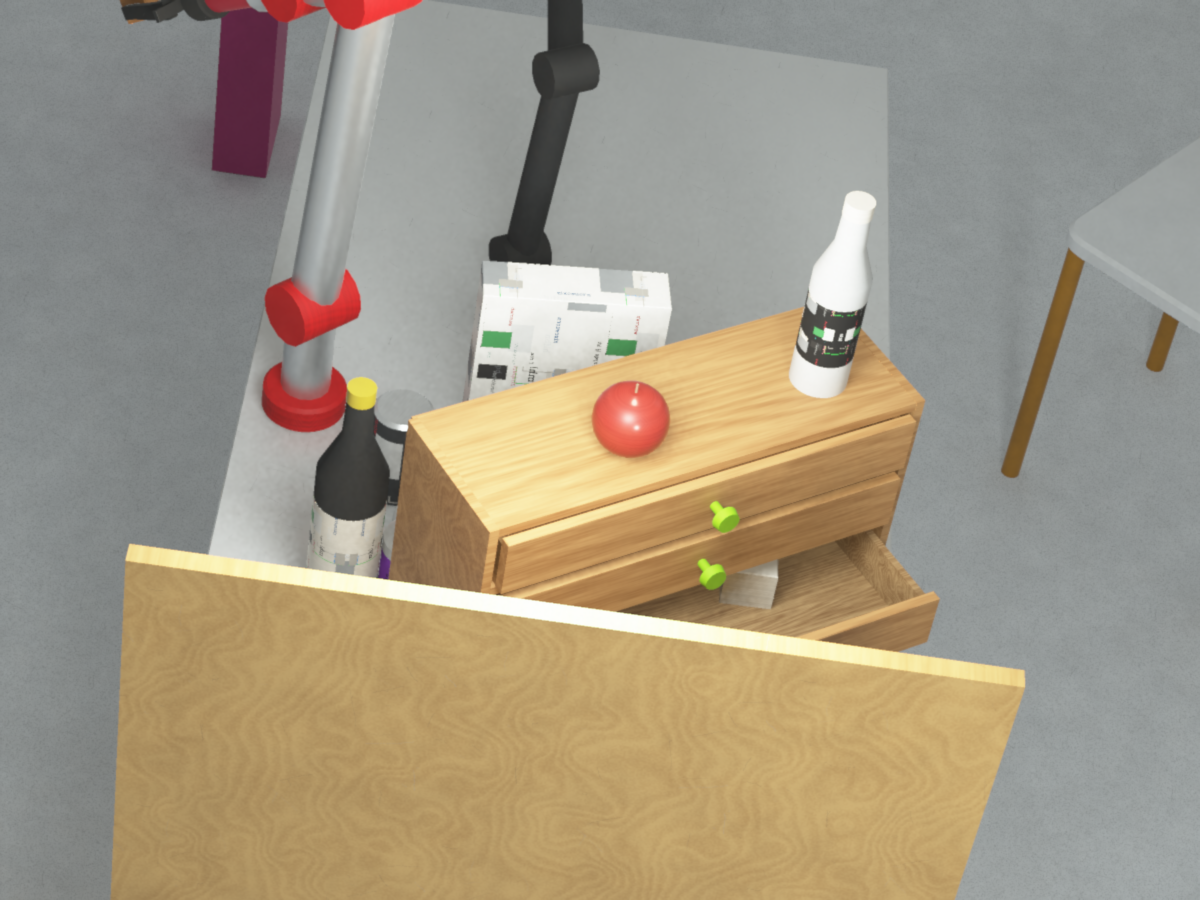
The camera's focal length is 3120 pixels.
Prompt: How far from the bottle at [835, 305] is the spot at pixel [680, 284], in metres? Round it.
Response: approx. 0.7 m

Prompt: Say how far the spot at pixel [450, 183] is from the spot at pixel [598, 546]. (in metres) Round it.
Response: approx. 1.0 m

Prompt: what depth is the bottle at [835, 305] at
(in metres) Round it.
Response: approx. 3.1 m

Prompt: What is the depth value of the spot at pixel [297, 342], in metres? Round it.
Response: approx. 3.4 m

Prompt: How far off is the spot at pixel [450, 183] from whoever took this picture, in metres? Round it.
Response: approx. 3.9 m

